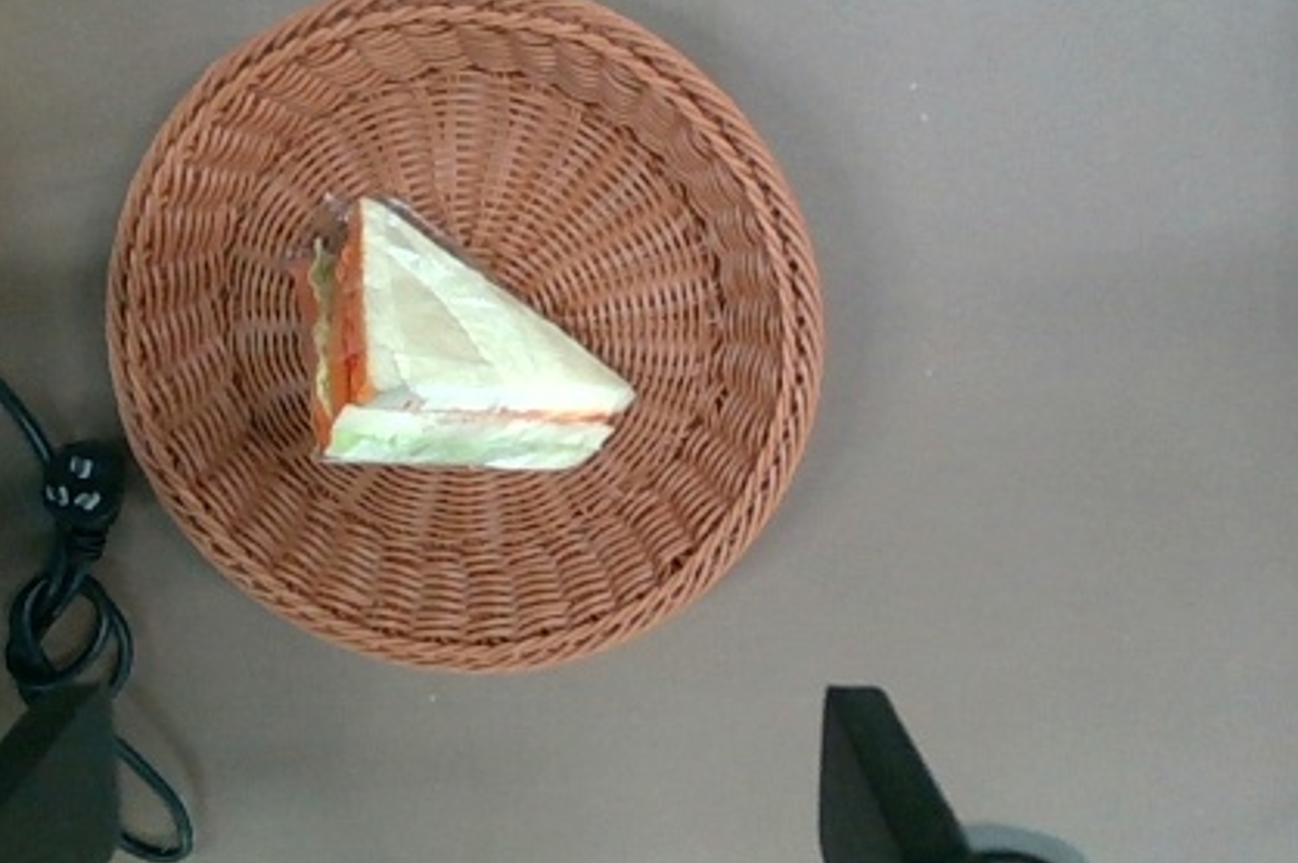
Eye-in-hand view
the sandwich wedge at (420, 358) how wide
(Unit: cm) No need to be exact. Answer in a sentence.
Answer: The width across the sandwich wedge at (420, 358) works out to 12 centimeters.
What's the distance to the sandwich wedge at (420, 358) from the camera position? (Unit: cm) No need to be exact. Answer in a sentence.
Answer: The estimated depth of the sandwich wedge at (420, 358) from the camera is 43 centimeters.
